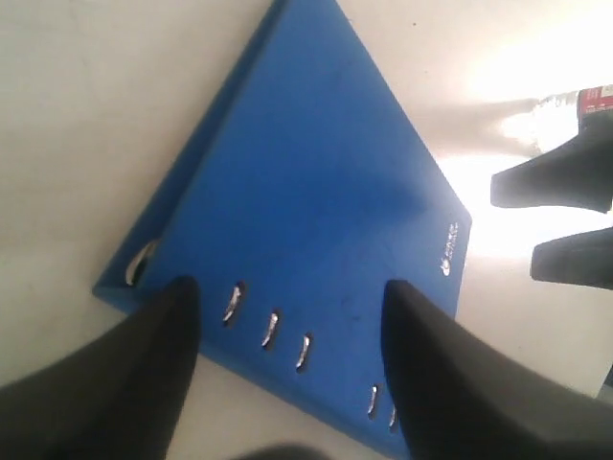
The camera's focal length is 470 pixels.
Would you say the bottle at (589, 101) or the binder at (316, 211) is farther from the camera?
The bottle.
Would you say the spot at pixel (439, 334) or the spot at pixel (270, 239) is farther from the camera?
The spot at pixel (270, 239).
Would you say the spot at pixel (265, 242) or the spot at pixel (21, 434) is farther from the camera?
The spot at pixel (265, 242).
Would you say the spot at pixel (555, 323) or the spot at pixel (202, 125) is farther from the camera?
The spot at pixel (555, 323).
